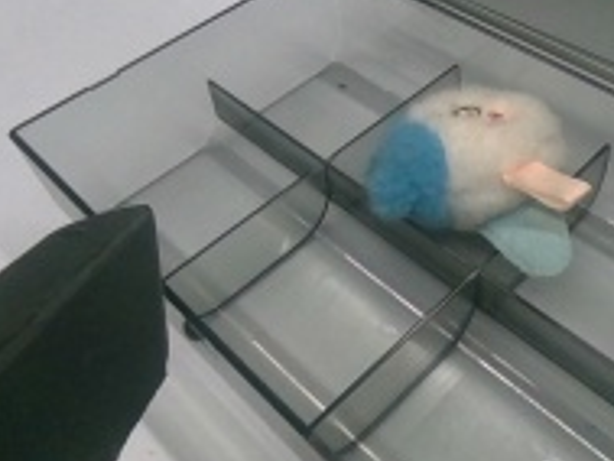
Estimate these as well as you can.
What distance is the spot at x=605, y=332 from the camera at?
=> 7.3 in.
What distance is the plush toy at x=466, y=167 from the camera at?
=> 6.9 in.
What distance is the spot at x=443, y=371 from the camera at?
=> 7.3 in.
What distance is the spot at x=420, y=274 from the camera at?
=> 7.9 in.
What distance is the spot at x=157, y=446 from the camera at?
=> 7.5 in.
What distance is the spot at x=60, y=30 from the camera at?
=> 12.9 in.
